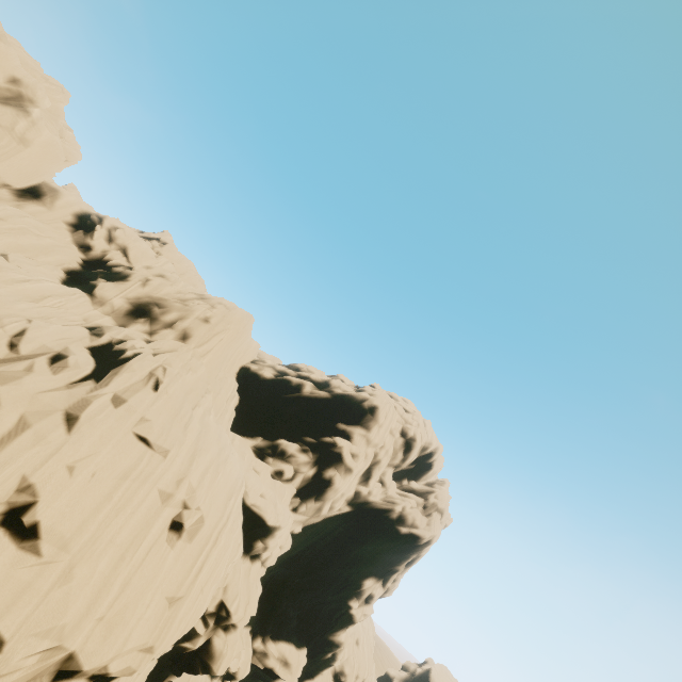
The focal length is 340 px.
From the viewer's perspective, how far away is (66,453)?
12758mm

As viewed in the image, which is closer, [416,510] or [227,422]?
[227,422]

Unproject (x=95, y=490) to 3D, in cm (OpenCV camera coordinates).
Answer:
(-962, 587, 1336)

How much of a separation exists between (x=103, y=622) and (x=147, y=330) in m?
16.1

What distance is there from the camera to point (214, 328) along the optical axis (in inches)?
1032

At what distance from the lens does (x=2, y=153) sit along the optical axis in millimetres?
27531

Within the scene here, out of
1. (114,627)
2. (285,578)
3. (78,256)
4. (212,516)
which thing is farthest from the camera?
(285,578)

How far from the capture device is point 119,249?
105 feet

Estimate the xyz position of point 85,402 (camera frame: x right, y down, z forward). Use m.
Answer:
(-10.84, 2.60, 14.48)

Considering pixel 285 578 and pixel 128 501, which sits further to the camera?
pixel 285 578

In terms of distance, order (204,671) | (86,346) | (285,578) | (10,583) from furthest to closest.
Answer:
(285,578) > (204,671) > (86,346) > (10,583)

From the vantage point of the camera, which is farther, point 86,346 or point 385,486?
point 385,486

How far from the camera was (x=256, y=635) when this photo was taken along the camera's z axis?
34.0m

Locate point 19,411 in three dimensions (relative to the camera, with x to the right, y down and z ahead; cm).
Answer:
(-1205, 266, 1279)

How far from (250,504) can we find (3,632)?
1374 centimetres

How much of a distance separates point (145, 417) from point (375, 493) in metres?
27.7

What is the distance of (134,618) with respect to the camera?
1320 centimetres

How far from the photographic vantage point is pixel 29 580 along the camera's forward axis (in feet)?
37.3

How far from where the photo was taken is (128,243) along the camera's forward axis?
32.6 meters

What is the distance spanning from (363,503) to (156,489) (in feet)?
84.3

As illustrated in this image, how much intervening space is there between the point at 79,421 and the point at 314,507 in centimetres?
2316

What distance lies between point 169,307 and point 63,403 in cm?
1284

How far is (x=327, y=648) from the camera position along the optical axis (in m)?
39.3
